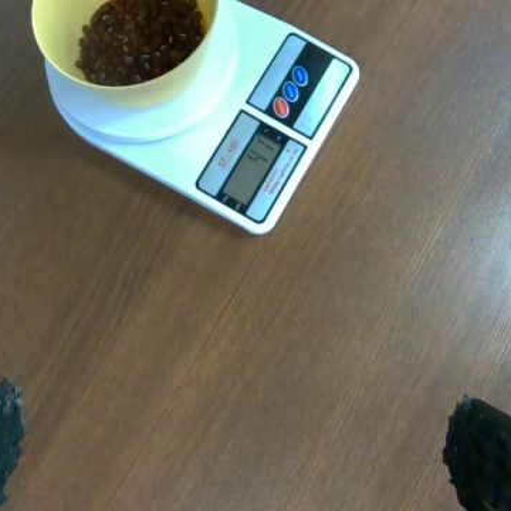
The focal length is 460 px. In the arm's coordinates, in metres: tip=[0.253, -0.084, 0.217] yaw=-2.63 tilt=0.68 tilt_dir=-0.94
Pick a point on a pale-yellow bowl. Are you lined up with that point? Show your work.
Pale-yellow bowl: at (57, 40)
Spot straight below the gripper: (270, 377)
Error right in the picture ≈ -0.139 m
Error up in the picture ≈ 0.218 m
Picture right, in the arm's axes = (cos(yaw), sin(yaw)) = (cos(-2.63), sin(-2.63)) = (-0.872, -0.490)
Picture up, in the arm's axes = (-sin(yaw), cos(yaw)) = (0.490, -0.872)
Move = error right × picture right + error up × picture up = -0.139 × (-0.872, -0.490) + 0.218 × (0.490, -0.872) = (0.228, -0.122) m
Goal = tip + move = (0.253, -0.084) + (0.228, -0.122) = (0.481, -0.206) m
Length of the move = √(0.228² + (-0.122)²) = 0.259 m
Lined up (within 0.02 m)? 0.259 ≥ 0.02, so no
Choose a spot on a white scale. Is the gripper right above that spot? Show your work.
White scale: at (227, 142)
Spot straight below the gripper: (270, 377)
Error right in the picture ≈ -0.030 m
Error up in the picture ≈ 0.164 m
Picture right, in the arm's axes = (cos(yaw), sin(yaw)) = (cos(-2.63), sin(-2.63)) = (-0.872, -0.490)
Picture up, in the arm's axes = (-sin(yaw), cos(yaw)) = (0.490, -0.872)
Move = error right × picture right + error up × picture up = -0.030 × (-0.872, -0.490) + 0.164 × (0.490, -0.872) = (0.107, -0.128) m
Goal = tip + move = (0.253, -0.084) + (0.107, -0.128) = (0.360, -0.212) m
Length of the move = √(0.107² + (-0.128)²) = 0.167 m
Lined up (within 0.02 m)? 0.167 ≥ 0.02, so no
